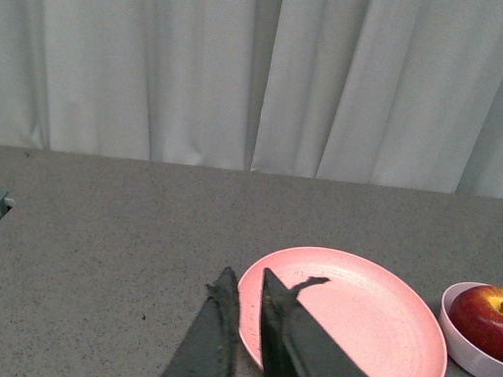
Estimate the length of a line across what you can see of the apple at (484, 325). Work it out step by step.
True size ≈ 7.2 cm
Edge pixels: (484, 285), (484, 352)
Apparent size = 352 - 285 = 67 px
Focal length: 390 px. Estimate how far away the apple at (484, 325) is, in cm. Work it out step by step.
Distance from the camera = focal length · true size / apparent size = 390 · 7.2 / 67 = 41.9 cm
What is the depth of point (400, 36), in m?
0.594
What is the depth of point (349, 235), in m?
0.605
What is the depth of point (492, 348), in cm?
38.7
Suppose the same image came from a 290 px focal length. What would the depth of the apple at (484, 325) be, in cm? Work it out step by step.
Distance from the camera = focal length · true size / apparent size = 290 · 7.2 / 67 = 31.2 cm
